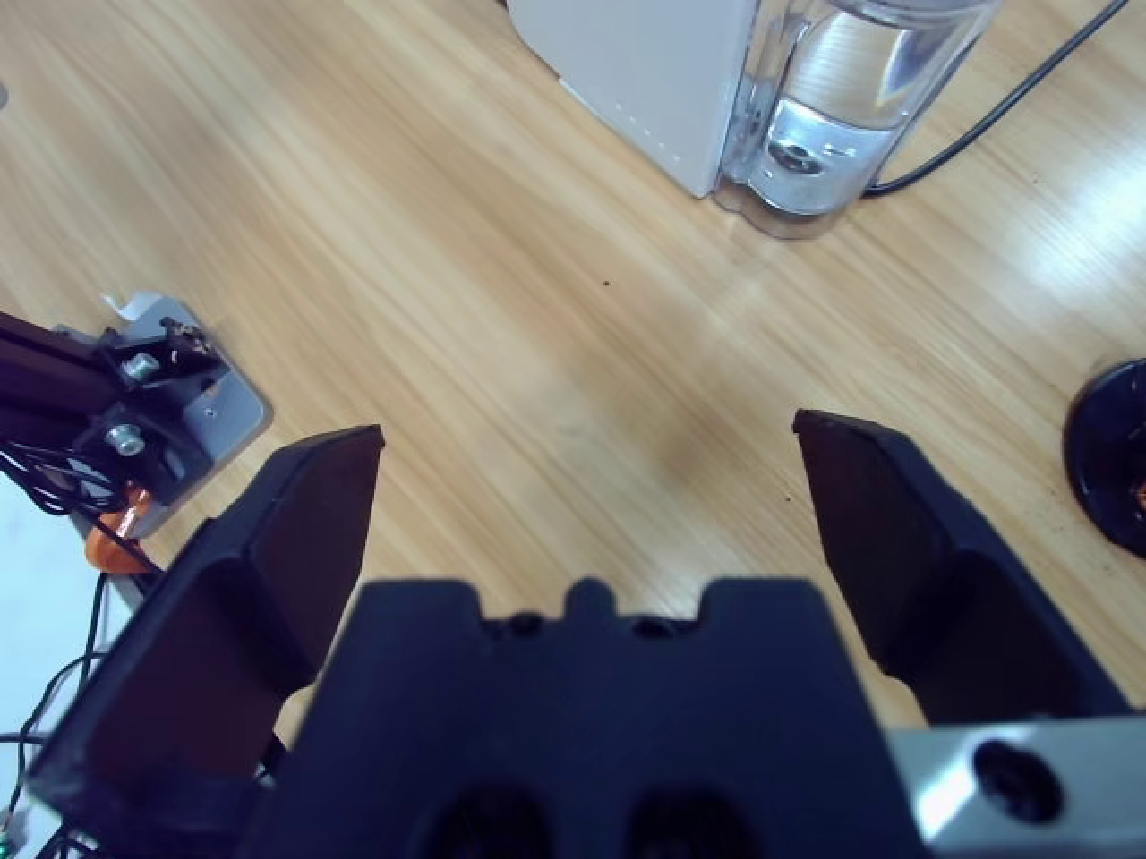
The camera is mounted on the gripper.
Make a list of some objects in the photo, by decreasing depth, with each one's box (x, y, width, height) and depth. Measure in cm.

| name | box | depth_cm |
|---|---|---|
| orange clamp | [84, 485, 68, 89] | 29.4 |
| white coffee machine | [509, 0, 492, 236] | 23.3 |

